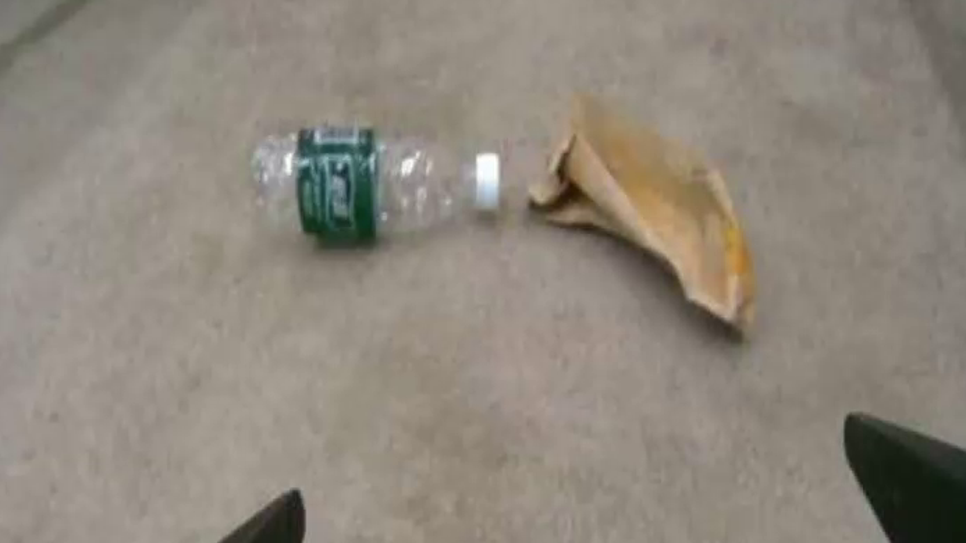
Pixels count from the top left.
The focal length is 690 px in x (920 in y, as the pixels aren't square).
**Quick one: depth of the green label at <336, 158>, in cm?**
Approximately 46.6 cm.

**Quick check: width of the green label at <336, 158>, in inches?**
Close to 2.0 in.

